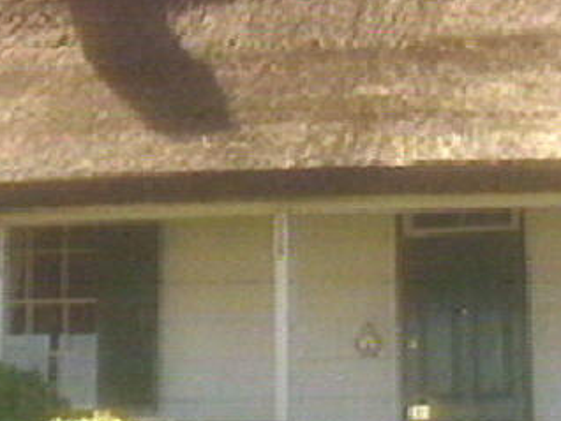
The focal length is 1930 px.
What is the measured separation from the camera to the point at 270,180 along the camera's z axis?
11128 millimetres

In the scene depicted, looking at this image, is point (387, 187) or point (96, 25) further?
point (96, 25)

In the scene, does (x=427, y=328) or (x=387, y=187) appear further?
(x=427, y=328)

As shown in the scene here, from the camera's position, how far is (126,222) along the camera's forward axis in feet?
43.1

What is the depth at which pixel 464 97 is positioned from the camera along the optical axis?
37.7ft

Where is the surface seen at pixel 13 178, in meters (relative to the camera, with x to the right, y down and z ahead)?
(-1.60, -0.19, 11.62)

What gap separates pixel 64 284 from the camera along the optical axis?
43.7 ft

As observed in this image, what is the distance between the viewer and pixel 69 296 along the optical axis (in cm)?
1329

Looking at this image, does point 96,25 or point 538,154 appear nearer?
point 538,154

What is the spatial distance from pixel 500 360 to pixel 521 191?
2215 millimetres

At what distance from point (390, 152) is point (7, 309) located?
3.35 m

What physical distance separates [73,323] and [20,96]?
1.67 m

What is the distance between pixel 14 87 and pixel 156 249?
145 centimetres

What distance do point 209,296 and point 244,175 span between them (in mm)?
2132

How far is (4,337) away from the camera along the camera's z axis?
12622mm

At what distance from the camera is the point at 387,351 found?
13.0 metres

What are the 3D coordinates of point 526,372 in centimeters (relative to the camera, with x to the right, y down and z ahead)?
(164, 108, 1284)

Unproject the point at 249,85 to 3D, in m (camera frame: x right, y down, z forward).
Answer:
(-0.19, -0.78, 12.01)

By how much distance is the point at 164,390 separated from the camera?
13.0 metres

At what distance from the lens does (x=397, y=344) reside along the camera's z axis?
42.6 feet

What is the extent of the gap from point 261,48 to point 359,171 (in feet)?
6.18
